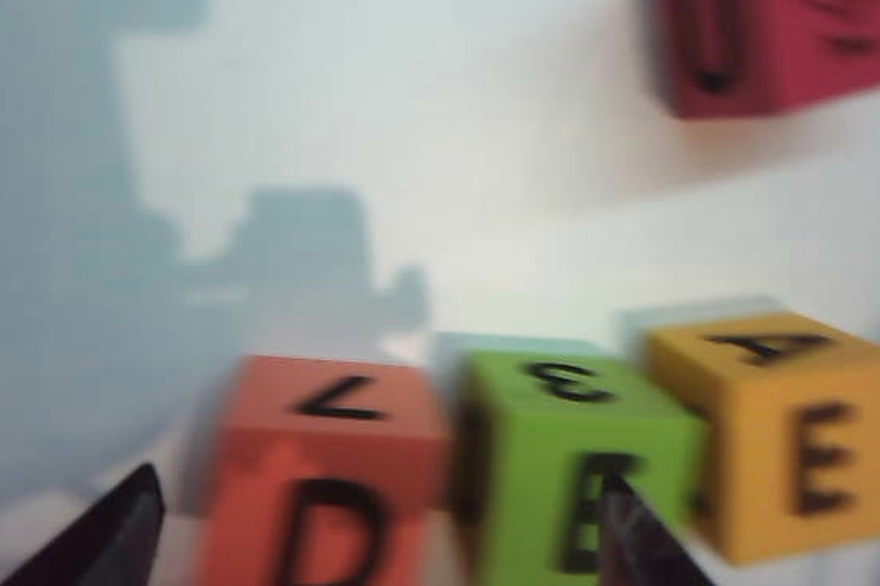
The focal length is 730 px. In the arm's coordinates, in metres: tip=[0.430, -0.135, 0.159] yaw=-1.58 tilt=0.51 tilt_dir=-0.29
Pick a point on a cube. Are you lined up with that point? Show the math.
Cube: at (803, 401)
Spot straight below the gripper: (354, 324)
Offset right in the image ≈ 0.111 m
Offset up in the image ≈ -0.011 m
Image right, in the arm's axes = (cos(yaw), sin(yaw)) = (cos(-1.58), sin(-1.58)) = (-0.009, -1.000)
Image up, in the arm's axes = (-sin(yaw), cos(yaw)) = (1.000, -0.009)
Move = offset right × image right + offset up × image up = 0.111 × (-0.009, -1.000) + (-0.011) × (1.000, -0.009) = (-0.012, -0.111) m
Goal = tip + move = (0.430, -0.135) + (-0.012, -0.111) = (0.418, -0.246) m
Distance to move = √((-0.012)² + (-0.111)²) = 0.112 m
Lined up (within 0.02 m)? 0.112 ≥ 0.02, so no
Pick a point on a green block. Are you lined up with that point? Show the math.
Green block: at (553, 421)
Spot straight below the gripper: (354, 324)
Offset right in the image ≈ 0.046 m
Offset up in the image ≈ -0.015 m
Image right, in the arm's axes = (cos(yaw), sin(yaw)) = (cos(-1.58), sin(-1.58)) = (-0.009, -1.000)
Image up, in the arm's axes = (-sin(yaw), cos(yaw)) = (1.000, -0.009)
Move = offset right × image right + offset up × image up = 0.046 × (-0.009, -1.000) + (-0.015) × (1.000, -0.009) = (-0.015, -0.046) m
Goal = tip + move = (0.430, -0.135) + (-0.015, -0.046) = (0.415, -0.181) m
Distance to move = √((-0.015)² + (-0.046)²) = 0.048 m
Lined up (within 0.02 m)? 0.048 ≥ 0.02, so no
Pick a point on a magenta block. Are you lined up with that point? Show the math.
Magenta block: at (807, 0)
Spot straight below the gripper: (354, 324)
Offset right in the image ≈ 0.101 m
Offset up in the image ≈ 0.086 m
Image right, in the arm's axes = (cos(yaw), sin(yaw)) = (cos(-1.58), sin(-1.58)) = (-0.009, -1.000)
Image up, in the arm's axes = (-sin(yaw), cos(yaw)) = (1.000, -0.009)
Move = offset right × image right + offset up × image up = 0.101 × (-0.009, -1.000) + 0.086 × (1.000, -0.009) = (0.085, -0.102) m
Goal = tip + move = (0.430, -0.135) + (0.085, -0.102) = (0.515, -0.237) m
Distance to move = √(0.085² + (-0.102)²) = 0.133 m
Lined up (within 0.02 m)? 0.133 ≥ 0.02, so no
